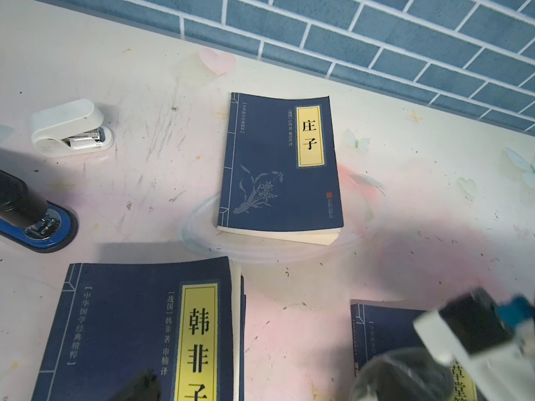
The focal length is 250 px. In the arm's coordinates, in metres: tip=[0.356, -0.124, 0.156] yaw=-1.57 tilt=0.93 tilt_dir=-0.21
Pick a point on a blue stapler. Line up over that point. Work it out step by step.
Blue stapler: pixel (0, 189)
Going straight down, the gripper lands at: (237, 362)
Offset right in the picture ≈ -0.169 m
Offset up in the picture ≈ 0.103 m
Picture right, in the arm's axes = (cos(yaw), sin(yaw)) = (cos(-1.57), sin(-1.57)) = (0.001, -1.000)
Picture up, in the arm's axes = (-sin(yaw), cos(yaw)) = (1.000, 0.001)
Move = offset right * picture right + offset up * picture up = -0.169 * (0.001, -1.000) + 0.103 * (1.000, 0.001) = (0.103, 0.169) m
Goal = tip + move = (0.356, -0.124) + (0.103, 0.169) = (0.459, 0.045) m
Distance to move = sqrt(0.103^2 + 0.169^2) = 0.198 m
Lined up before the move (within 0.02 m)? 0.198 >= 0.02, so no
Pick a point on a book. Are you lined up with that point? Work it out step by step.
Book: pixel (280, 183)
Going straight down, the gripper lands at: (237, 362)
Offset right in the picture ≈ 0.048 m
Offset up in the picture ≈ 0.166 m
Picture right, in the arm's axes = (cos(yaw), sin(yaw)) = (cos(-1.57), sin(-1.57)) = (0.001, -1.000)
Picture up, in the arm's axes = (-sin(yaw), cos(yaw)) = (1.000, 0.001)
Move = offset right * picture right + offset up * picture up = 0.048 * (0.001, -1.000) + 0.166 * (1.000, 0.001) = (0.166, -0.048) m
Goal = tip + move = (0.356, -0.124) + (0.166, -0.048) = (0.522, -0.172) m
Distance to move = sqrt(0.166^2 + (-0.048)^2) = 0.173 m
Lined up (within 0.02 m)? 0.173 >= 0.02, so no
